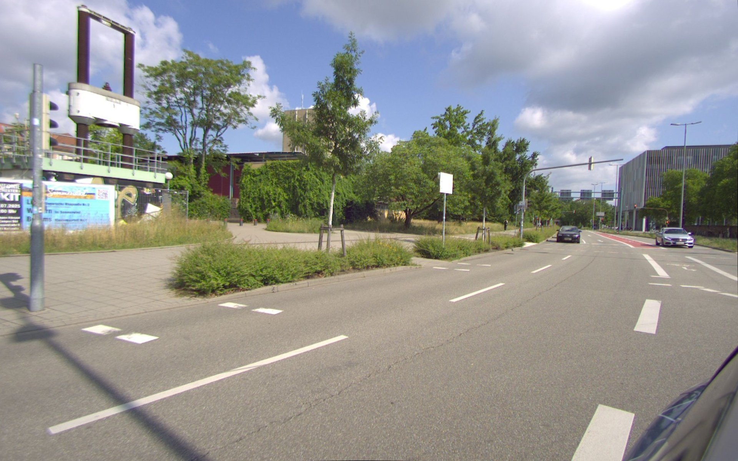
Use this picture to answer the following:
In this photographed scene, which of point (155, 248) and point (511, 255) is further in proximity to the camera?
point (511, 255)

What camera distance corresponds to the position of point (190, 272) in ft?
24.8

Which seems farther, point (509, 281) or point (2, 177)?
point (2, 177)

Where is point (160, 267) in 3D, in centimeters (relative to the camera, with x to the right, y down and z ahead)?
(-495, 97, 929)

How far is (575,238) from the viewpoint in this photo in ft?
103

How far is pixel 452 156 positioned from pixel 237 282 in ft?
81.6

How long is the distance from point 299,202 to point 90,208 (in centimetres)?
2152

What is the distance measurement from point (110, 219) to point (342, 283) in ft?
33.3

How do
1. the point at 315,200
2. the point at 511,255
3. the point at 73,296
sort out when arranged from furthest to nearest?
the point at 315,200
the point at 511,255
the point at 73,296

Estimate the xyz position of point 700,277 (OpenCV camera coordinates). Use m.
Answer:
(9.95, 1.46, 11.27)

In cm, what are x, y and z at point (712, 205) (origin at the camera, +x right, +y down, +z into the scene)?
(6118, -344, 6701)

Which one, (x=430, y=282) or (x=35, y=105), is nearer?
(x=35, y=105)

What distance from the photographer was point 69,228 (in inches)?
456

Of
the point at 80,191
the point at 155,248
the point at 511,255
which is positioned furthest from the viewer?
the point at 511,255

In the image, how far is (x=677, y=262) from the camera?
51.9 feet

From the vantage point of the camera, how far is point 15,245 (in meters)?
10.2

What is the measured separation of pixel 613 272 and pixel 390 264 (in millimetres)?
7089

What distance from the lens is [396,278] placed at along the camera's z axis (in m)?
9.76

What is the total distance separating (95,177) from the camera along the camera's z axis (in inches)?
571

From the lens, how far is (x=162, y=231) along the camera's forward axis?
14004 mm

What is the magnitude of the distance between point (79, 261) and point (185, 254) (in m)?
4.40

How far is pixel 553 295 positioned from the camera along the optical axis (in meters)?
7.95

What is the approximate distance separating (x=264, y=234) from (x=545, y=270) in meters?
14.2
